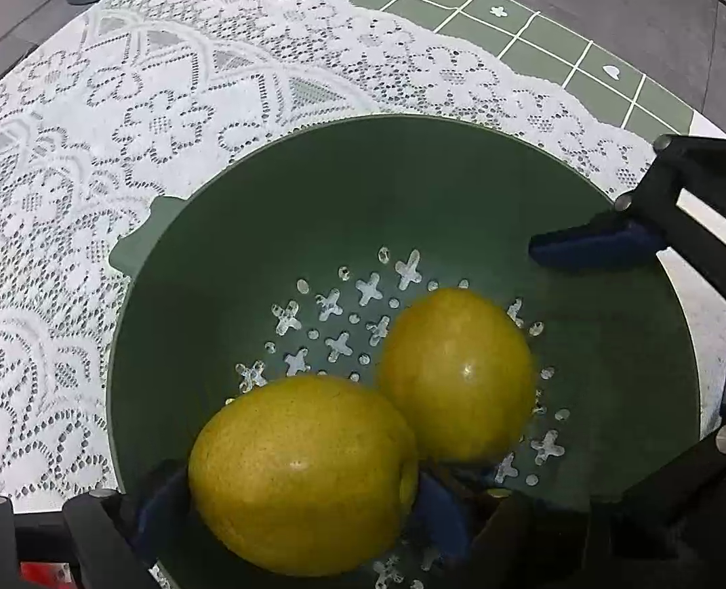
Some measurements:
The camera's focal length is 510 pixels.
How far from the camera would you say the spot at [146, 71] is? [centimetres]
31.9
Distance from camera to the spot at [640, 421]: does it exceed 12 centimeters?
yes
Which lies at a shorter distance from the camera: the spot at [156, 246] or the spot at [464, 187]?
spot at [156, 246]
Under 5 centimeters from the camera, the spot at [148, 497]?
no
Give me the range from the camera to the spot at [142, 535]. [centimetres]
9.2
Depth estimate for the spot at [55, 413], please. [centimetres]
21.4
